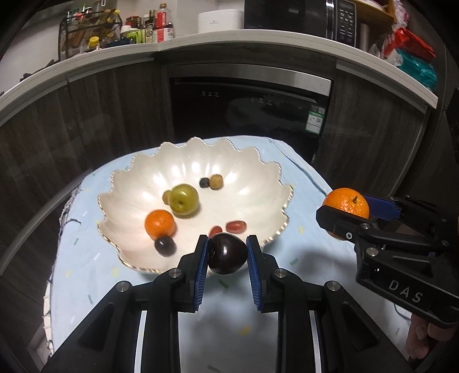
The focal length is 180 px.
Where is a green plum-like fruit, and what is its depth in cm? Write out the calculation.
Location: (184, 198)
Opposite edges: (183, 184), (183, 216)
Apparent size = 216 - 184 = 32 px
Actual size ≈ 4.8 cm
Distance from the camera = focal length * actual size / apparent size = 180 * 4.8 / 32 = 27.0 cm
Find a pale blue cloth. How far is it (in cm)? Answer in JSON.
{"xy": [225, 337], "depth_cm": 14.9}
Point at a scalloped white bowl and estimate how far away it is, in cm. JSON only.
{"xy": [252, 194], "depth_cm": 29.8}
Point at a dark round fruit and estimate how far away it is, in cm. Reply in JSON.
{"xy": [227, 250], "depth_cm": 10.5}
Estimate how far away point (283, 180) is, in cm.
34.8
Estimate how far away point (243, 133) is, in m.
0.583
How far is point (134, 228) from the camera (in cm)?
23.7
